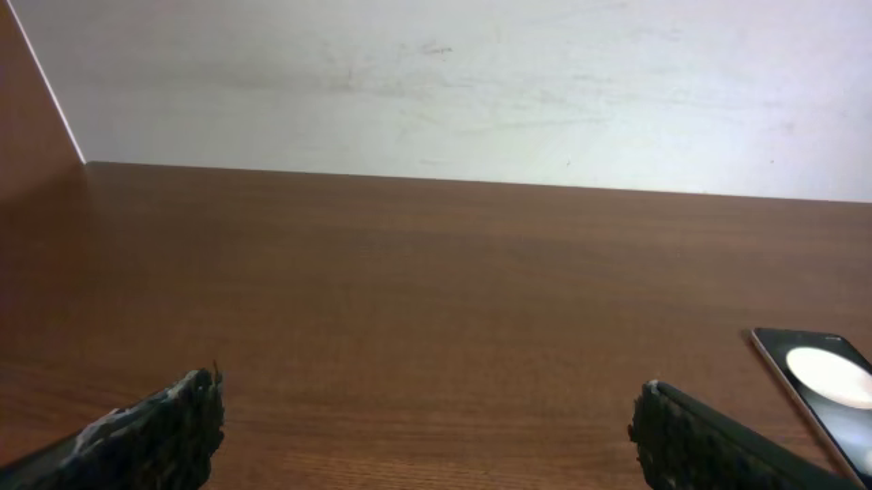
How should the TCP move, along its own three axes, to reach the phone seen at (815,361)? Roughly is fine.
Right: 29 centimeters, then down: 16 centimeters, then forward: 19 centimeters
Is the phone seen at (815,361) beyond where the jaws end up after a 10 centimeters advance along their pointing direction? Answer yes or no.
Yes
